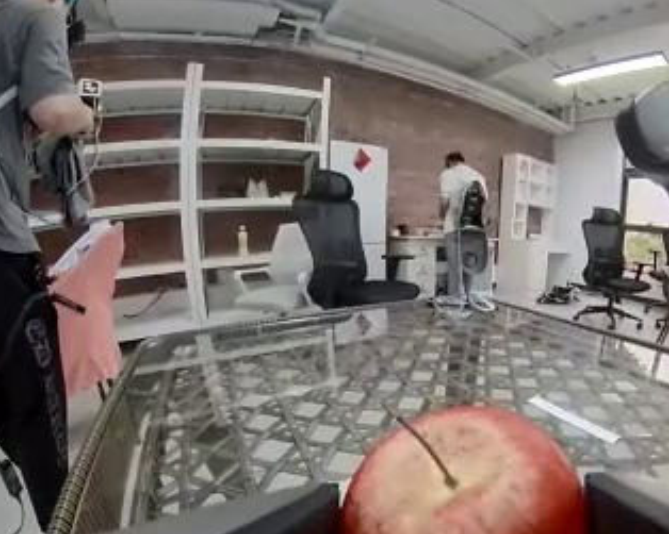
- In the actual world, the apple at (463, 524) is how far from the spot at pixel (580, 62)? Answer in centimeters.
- 358.6 centimeters
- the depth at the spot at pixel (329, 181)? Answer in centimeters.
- 191.6 centimeters
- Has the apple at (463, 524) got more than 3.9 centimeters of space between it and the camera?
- yes
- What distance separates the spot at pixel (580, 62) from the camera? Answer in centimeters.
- 220.0 centimeters
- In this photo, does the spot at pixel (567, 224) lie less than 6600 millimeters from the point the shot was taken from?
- yes
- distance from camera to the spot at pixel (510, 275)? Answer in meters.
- 3.125 meters
